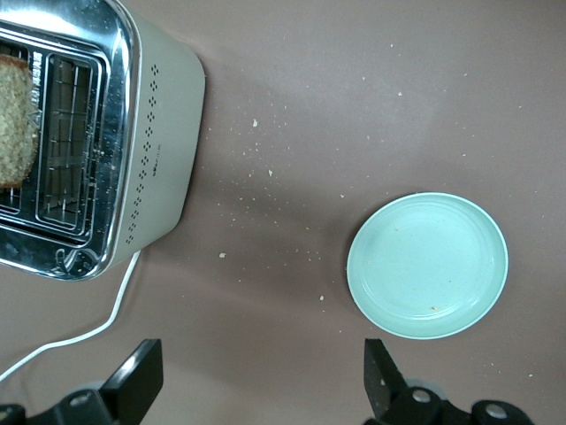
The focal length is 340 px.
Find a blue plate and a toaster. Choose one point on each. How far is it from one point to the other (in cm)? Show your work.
Blue plate: at (429, 258), depth: about 44.8 cm
Toaster: at (117, 95), depth: about 26.3 cm
Difference across the image: about 35.2 cm
Depth difference = 44.8 - 26.3 = 18.5 cm
Total distance = sqrt(difference across the image^2 + depth difference^2) = sqrt(35.2^2 + 18.5^2) = 39.8 cm
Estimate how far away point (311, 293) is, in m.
0.481
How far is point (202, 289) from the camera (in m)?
0.496
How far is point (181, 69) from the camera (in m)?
0.345
